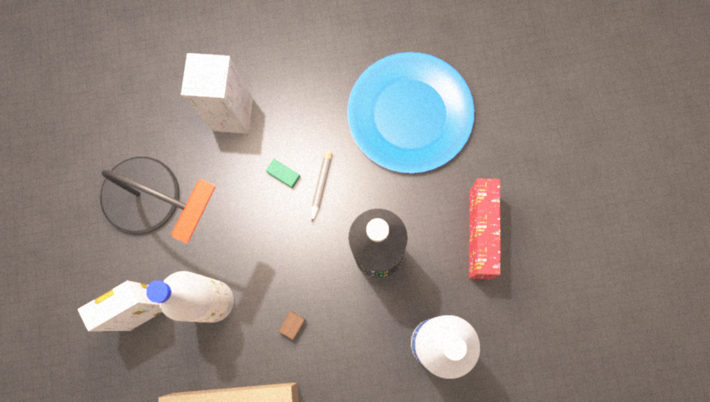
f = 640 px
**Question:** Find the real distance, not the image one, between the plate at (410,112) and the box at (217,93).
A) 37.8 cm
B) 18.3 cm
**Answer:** A

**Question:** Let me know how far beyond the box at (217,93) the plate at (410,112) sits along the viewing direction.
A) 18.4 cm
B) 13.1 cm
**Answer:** A

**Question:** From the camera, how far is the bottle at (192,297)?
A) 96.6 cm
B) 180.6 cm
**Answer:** A

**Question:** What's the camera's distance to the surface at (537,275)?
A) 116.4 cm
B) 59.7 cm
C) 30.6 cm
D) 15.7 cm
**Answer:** A

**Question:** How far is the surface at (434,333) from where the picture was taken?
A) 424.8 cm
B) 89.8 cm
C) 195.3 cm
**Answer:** B

